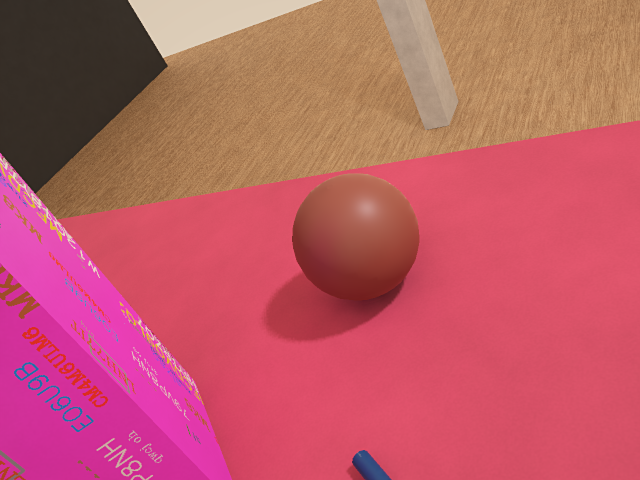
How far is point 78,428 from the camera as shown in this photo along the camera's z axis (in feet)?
0.411

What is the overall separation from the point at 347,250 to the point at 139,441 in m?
0.079

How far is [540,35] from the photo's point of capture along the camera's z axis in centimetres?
254.9

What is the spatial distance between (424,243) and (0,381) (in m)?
0.145

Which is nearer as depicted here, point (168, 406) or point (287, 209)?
point (168, 406)

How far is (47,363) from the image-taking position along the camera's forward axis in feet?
0.384

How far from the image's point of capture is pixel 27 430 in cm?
12.1

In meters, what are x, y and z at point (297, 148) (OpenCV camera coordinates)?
(-0.105, -0.427, 2.726)

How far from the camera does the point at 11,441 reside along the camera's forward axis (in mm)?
120

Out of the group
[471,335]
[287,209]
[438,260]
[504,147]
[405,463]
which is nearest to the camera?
[405,463]

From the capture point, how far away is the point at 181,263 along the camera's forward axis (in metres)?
0.283

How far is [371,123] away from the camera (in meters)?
2.592

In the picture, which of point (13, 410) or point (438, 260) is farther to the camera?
point (438, 260)

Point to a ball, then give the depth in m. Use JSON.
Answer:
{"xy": [355, 236], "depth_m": 0.176}

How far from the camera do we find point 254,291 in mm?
238

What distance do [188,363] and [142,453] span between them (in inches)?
3.36

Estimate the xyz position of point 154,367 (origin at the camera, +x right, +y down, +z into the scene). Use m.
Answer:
(-0.047, 0.036, 0.166)

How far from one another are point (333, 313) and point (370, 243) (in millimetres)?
40
